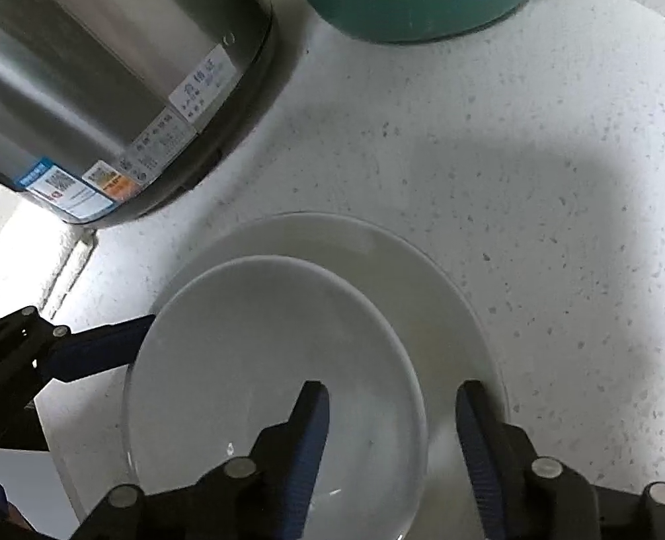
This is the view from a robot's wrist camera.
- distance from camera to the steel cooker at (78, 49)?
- approx. 5.8 in
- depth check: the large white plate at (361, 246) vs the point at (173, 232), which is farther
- the point at (173, 232)
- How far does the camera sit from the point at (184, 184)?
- approx. 10.6 in
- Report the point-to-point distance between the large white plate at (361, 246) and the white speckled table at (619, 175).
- approx. 5.3 in
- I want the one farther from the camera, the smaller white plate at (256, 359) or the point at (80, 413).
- the point at (80, 413)
